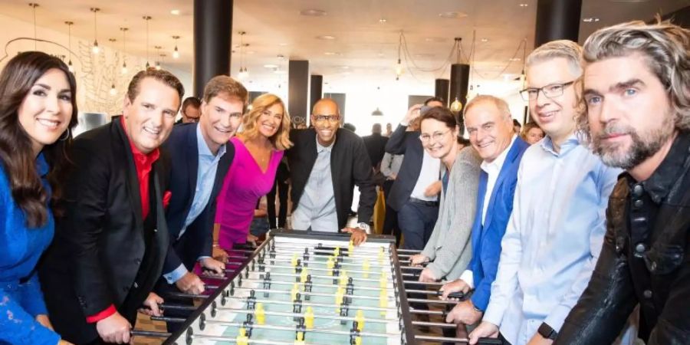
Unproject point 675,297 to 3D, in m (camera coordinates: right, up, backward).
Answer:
(0.71, -0.27, -1.13)

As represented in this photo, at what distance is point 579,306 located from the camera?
150 cm

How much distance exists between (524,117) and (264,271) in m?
19.2

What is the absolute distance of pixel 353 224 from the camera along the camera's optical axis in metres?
7.81

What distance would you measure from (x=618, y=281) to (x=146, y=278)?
175 cm

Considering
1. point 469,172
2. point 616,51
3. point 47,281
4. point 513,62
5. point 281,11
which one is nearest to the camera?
point 616,51

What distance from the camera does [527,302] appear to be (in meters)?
1.92

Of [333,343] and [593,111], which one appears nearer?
[593,111]

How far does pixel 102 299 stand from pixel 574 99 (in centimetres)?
184

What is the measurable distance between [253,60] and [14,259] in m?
14.7

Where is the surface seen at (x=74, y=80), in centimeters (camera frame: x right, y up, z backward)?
(-98, 33, -192)

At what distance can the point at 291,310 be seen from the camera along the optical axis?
201 centimetres

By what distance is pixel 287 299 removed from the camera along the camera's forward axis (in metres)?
2.11

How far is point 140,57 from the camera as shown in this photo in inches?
621

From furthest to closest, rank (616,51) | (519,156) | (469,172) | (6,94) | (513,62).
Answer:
(513,62)
(469,172)
(519,156)
(6,94)
(616,51)

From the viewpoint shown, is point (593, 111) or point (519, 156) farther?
point (519, 156)

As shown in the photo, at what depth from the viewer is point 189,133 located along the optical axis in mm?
2828

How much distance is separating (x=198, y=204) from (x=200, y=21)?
14.7 feet

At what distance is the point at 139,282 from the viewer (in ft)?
7.13

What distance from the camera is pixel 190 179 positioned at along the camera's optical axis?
2711 mm

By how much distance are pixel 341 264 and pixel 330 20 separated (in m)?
7.85

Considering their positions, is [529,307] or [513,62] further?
[513,62]

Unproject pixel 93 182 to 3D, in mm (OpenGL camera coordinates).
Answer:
(-920, -38, -1937)
